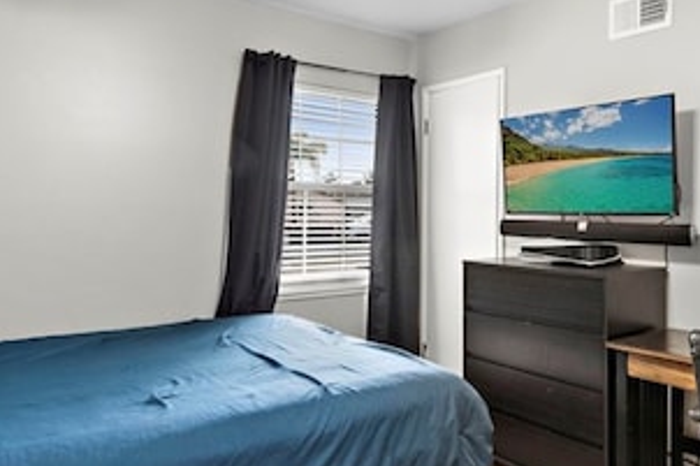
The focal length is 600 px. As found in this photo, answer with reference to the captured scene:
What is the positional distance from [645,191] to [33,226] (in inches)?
113

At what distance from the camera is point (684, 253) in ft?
8.88

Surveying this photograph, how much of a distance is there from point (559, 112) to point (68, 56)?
248 cm

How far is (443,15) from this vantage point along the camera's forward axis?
3.70 meters

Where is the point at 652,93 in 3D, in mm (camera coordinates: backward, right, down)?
(-2803, 1446, -670)

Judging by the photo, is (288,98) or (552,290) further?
(288,98)

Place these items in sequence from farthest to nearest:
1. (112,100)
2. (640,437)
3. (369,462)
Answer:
1. (112,100)
2. (640,437)
3. (369,462)

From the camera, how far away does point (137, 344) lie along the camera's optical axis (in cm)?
272

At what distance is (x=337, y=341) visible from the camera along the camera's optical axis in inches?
105

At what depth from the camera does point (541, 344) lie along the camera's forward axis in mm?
2787

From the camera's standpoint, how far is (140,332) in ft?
9.65

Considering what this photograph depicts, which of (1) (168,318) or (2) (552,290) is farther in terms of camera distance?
(1) (168,318)

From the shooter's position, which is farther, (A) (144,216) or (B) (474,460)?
(A) (144,216)

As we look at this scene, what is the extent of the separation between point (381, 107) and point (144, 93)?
1543mm

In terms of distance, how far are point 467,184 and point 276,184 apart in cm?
121

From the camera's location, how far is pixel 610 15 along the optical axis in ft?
9.74

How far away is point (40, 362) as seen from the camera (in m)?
2.44

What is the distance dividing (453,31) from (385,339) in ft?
6.85

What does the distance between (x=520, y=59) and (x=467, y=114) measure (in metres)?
0.51

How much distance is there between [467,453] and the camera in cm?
221

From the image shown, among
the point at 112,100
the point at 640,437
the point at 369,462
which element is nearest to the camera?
the point at 369,462

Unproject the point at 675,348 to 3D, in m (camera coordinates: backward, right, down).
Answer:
(-2.35, 1.28, 0.45)

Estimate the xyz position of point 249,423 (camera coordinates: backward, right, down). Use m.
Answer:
(-1.80, -0.30, 0.56)
